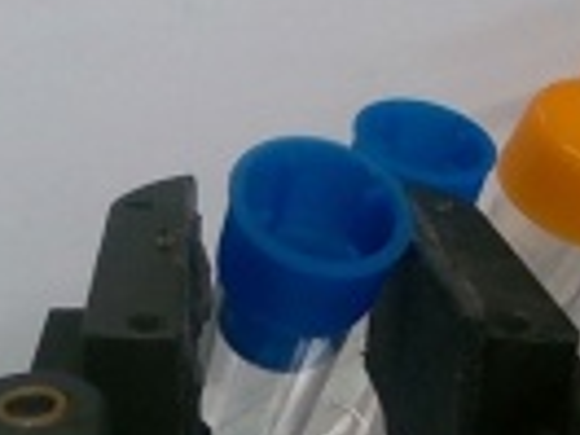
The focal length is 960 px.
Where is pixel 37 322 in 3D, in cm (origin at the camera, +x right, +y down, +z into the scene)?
(-6.5, 2.7, 23.9)

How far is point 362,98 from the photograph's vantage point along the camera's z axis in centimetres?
33.6

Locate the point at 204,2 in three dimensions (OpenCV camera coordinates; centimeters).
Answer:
(-3.3, -8.0, 35.9)

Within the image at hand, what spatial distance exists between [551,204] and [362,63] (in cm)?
23.8

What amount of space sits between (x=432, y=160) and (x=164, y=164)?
0.198 metres

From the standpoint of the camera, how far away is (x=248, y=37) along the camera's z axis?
349mm

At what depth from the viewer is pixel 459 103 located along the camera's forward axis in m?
0.345

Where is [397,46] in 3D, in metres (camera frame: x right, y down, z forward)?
(0.039, -0.063, 0.363)

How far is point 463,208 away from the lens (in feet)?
0.322

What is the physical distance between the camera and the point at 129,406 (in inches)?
2.96

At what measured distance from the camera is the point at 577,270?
0.113 meters

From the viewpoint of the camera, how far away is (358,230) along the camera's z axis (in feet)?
0.317

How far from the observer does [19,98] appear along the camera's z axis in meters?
0.300

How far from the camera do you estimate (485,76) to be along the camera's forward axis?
0.360 metres
